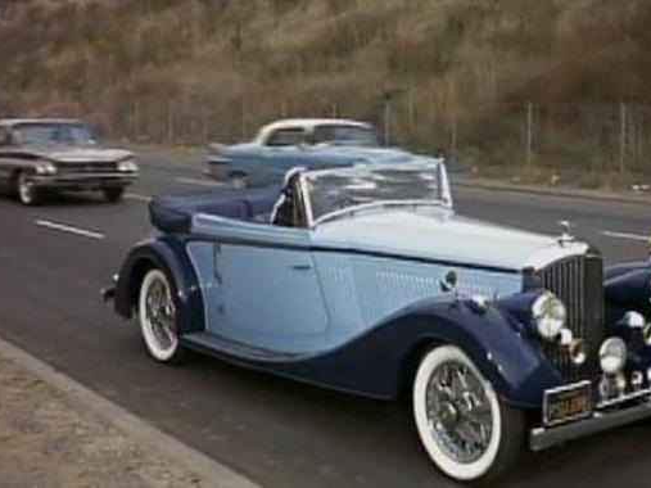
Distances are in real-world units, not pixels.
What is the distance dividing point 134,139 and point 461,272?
42657mm

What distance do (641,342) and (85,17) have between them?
68096 millimetres

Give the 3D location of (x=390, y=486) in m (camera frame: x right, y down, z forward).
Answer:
(0.29, 1.09, 5.36)

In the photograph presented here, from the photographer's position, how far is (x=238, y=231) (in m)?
7.15

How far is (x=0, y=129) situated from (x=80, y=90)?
39787mm

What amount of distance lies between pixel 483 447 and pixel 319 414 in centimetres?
139

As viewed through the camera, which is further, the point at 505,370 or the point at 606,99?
the point at 606,99

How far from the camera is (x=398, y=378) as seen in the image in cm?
578

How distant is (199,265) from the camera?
7554 mm

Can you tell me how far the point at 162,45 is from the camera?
60380mm

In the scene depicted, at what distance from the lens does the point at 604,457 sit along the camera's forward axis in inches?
223

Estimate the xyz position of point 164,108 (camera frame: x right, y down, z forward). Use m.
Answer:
(-6.54, -5.53, 48.96)

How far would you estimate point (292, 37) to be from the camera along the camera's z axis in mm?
52947

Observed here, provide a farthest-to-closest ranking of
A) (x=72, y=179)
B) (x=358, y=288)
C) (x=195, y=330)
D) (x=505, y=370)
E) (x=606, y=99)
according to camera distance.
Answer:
1. (x=606, y=99)
2. (x=72, y=179)
3. (x=195, y=330)
4. (x=358, y=288)
5. (x=505, y=370)

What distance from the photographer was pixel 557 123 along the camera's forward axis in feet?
99.3

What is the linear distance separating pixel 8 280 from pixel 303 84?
33898mm

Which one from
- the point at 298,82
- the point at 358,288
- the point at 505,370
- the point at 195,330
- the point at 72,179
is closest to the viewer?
the point at 505,370

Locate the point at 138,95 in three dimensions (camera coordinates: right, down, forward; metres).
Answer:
(-8.39, -6.65, 53.82)

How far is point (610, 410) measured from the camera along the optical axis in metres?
5.47

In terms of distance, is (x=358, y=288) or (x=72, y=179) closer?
(x=358, y=288)

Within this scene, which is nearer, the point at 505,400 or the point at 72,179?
the point at 505,400

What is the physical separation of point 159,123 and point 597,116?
2324 centimetres

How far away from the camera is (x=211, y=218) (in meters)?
7.46
